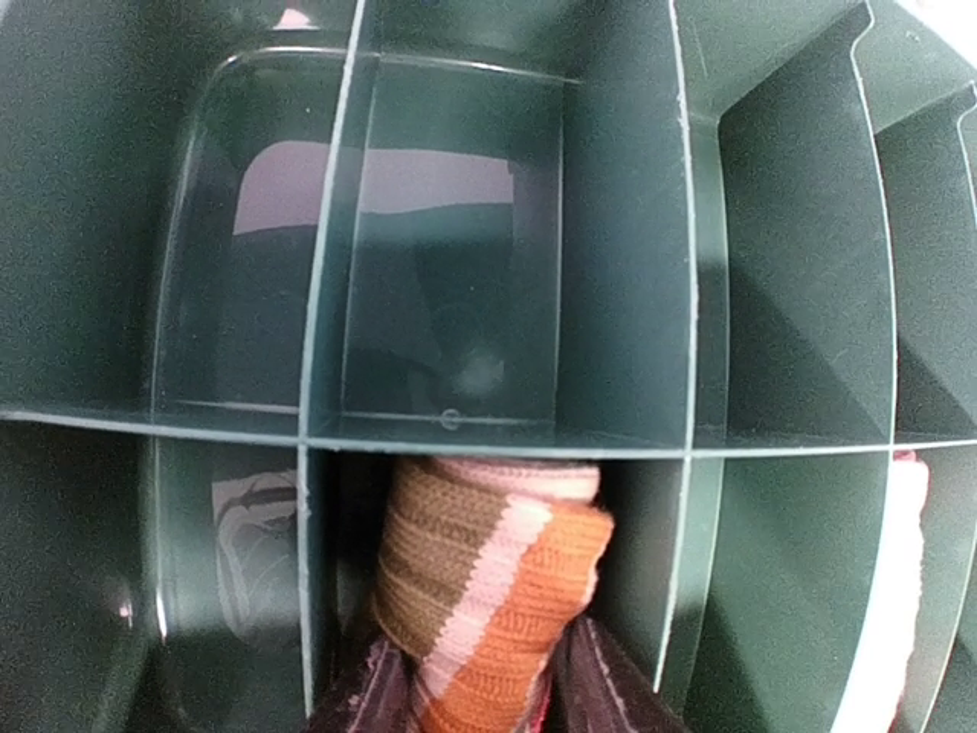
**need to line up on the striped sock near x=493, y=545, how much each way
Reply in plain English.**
Lining the jaws up with the striped sock requires a translation of 0.0 inches to the right and 1.2 inches up.

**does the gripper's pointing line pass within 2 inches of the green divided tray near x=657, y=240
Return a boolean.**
False

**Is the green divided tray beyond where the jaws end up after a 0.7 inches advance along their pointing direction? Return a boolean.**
True

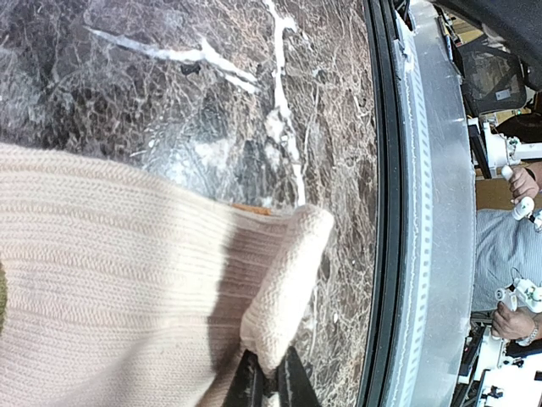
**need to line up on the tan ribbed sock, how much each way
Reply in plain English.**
Lining the jaws up with the tan ribbed sock requires a translation of 1.3 inches to the left and 1.6 inches up.

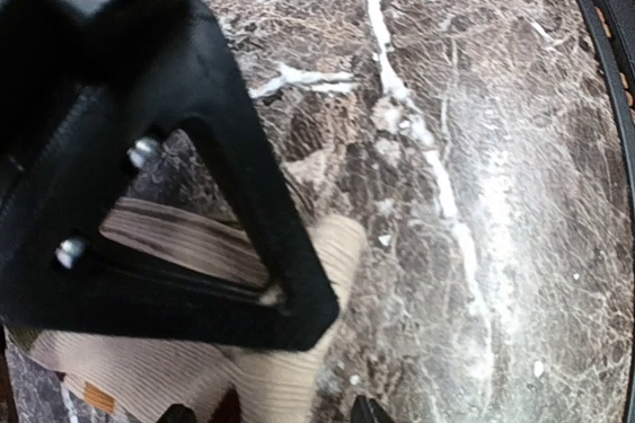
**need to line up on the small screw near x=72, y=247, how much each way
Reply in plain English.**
Lining the jaws up with the small screw near x=72, y=247 requires a translation of 1.3 inches to the left and 2.2 inches up.

